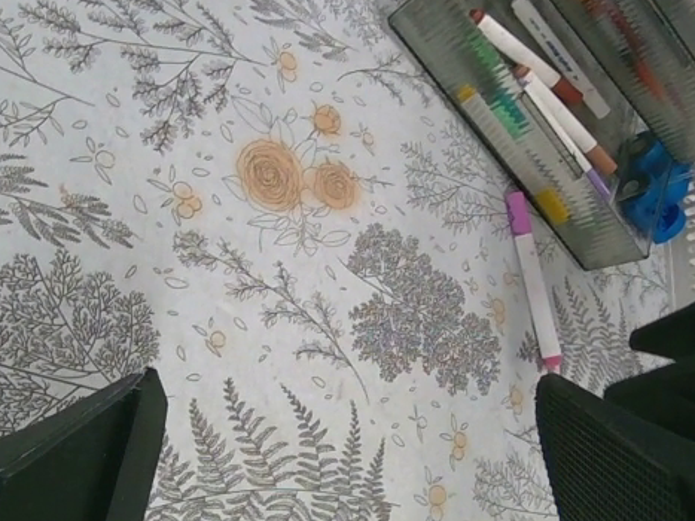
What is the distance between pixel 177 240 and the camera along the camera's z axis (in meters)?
0.299

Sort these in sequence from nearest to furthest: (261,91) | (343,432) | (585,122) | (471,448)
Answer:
(343,432) < (261,91) < (471,448) < (585,122)

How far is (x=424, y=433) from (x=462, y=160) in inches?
7.33

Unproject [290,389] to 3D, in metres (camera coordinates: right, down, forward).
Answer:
(-0.028, 0.064, 0.314)

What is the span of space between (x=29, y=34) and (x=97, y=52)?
0.094 feet

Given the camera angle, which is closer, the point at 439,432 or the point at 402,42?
the point at 439,432

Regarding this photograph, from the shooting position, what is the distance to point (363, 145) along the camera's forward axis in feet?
1.260

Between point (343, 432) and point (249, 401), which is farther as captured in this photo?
point (343, 432)

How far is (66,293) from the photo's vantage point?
10.34 inches

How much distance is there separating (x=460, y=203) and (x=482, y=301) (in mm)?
66

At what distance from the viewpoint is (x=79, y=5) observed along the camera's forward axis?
0.981 feet

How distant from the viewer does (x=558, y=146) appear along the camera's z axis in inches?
16.92

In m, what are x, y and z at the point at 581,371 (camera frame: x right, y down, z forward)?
(0.171, 0.081, 0.460)

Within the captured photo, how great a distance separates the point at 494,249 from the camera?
43.4 cm

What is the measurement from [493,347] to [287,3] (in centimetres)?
24.3

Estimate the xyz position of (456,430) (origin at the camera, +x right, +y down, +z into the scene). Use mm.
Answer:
(64, 101, 372)

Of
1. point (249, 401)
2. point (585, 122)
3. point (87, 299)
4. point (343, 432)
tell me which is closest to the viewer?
point (87, 299)

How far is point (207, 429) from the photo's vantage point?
284mm

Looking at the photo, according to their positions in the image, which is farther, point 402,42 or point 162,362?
point 402,42

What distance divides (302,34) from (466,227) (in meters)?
0.156

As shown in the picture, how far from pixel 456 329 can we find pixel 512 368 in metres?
0.055

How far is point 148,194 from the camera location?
295 millimetres

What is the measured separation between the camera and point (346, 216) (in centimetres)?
36.2
